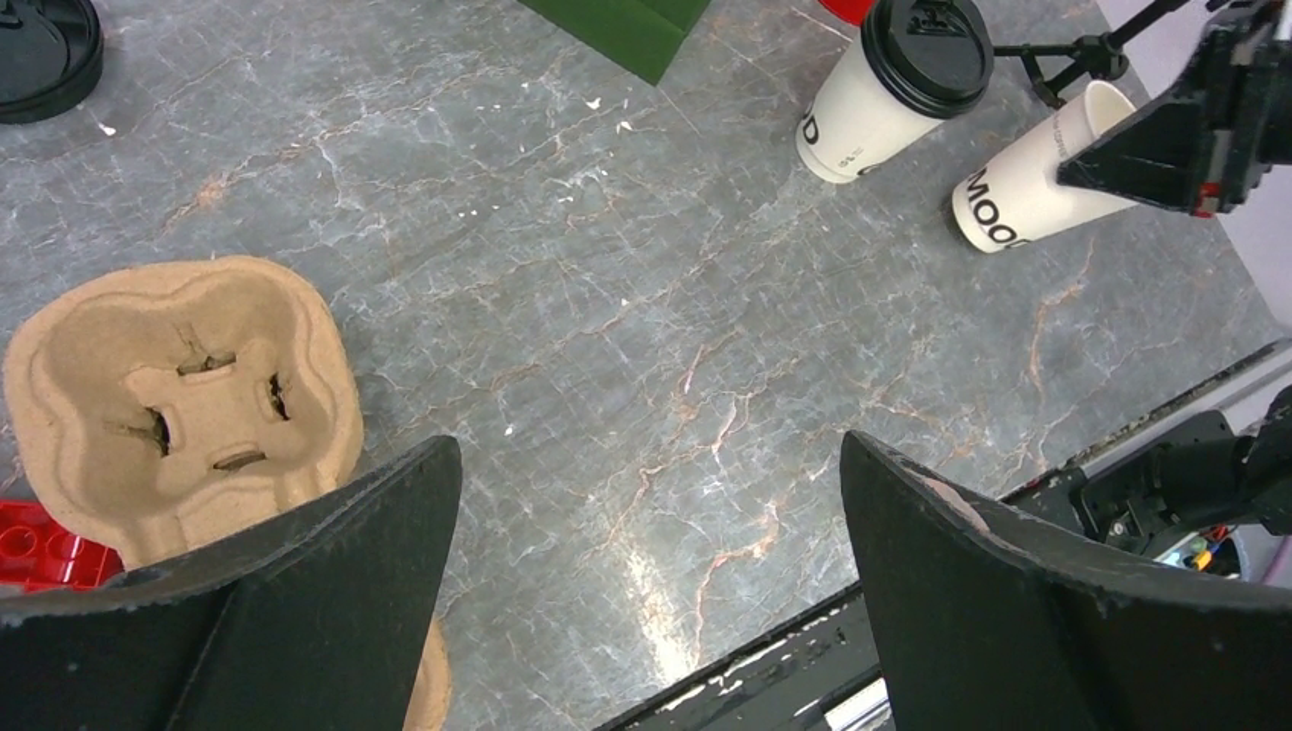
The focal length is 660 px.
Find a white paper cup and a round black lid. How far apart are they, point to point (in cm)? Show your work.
White paper cup: pixel (1010, 204), depth ≈ 46.6 cm
Round black lid: pixel (51, 34), depth ≈ 33.2 cm
Difference across the image ≈ 56.2 cm
Depth difference = 46.6 - 33.2 = 13.4 cm
Total distance = √(difference across the image² + depth difference²) = √(56.2² + 13.4²) = 57.8 cm
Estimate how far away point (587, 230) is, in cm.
41.1
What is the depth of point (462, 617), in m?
0.329
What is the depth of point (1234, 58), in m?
0.308
